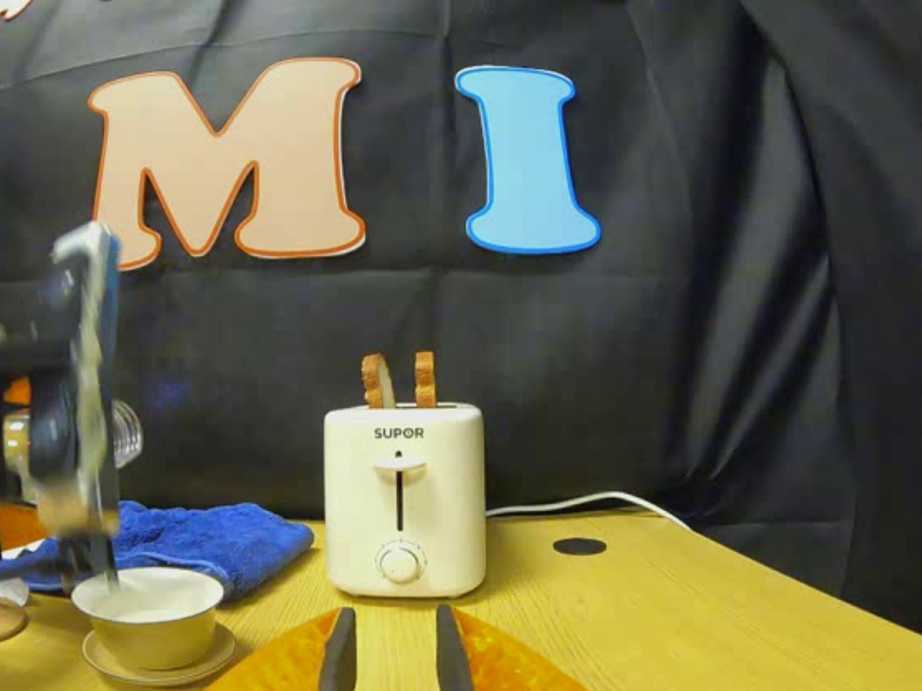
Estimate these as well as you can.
Input: Wider than 80 millimeters? I mean the white toaster.
Options: No | Yes
Output: Yes
Input: Report the depth value at the white toaster.
Options: 826 millimeters | 3885 millimeters | 381 millimeters | 1792 millimeters
Output: 381 millimeters
Input: Along the viewing direction, how far away is the blue cloth?
Options: 1430 millimeters | 417 millimeters | 772 millimeters | 2649 millimeters
Output: 417 millimeters
